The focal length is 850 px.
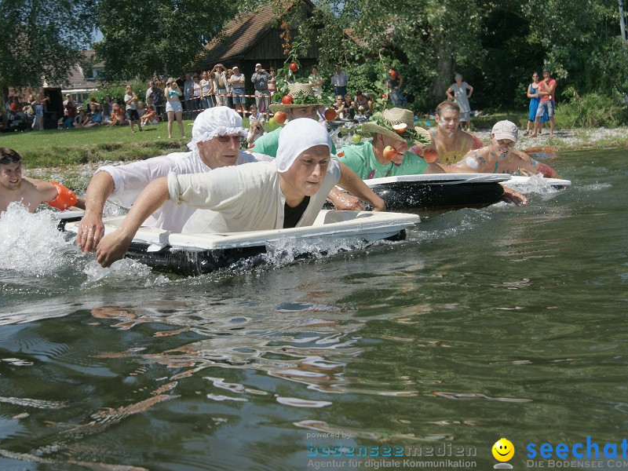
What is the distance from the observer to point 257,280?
568 centimetres

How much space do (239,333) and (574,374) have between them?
5.42 ft

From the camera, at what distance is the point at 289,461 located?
8.86 ft

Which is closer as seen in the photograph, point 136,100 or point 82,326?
point 82,326

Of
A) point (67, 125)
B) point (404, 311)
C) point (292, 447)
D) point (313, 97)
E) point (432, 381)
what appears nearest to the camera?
point (292, 447)

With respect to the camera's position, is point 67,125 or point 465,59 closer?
point 465,59

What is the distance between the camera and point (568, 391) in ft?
10.3

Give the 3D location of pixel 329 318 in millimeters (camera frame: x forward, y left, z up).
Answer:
(4386, -79, -429)

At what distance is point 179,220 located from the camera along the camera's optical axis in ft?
21.7

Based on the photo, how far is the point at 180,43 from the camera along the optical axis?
38583 mm

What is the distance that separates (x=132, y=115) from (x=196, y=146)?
18.4m

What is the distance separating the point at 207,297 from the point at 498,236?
9.86ft

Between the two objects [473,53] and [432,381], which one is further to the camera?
[473,53]

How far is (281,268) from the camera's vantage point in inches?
237

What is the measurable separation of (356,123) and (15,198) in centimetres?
388

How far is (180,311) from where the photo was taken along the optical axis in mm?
4827

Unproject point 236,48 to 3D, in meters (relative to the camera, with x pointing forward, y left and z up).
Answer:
(40.50, 3.69, 8.94)

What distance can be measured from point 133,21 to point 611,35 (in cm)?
2130

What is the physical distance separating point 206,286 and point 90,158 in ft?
39.9

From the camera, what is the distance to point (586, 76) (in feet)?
78.3

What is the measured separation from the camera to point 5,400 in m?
3.35

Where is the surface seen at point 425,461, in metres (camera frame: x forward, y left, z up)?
(2.67, -0.35, -0.71)

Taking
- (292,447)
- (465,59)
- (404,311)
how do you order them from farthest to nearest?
(465,59) > (404,311) > (292,447)
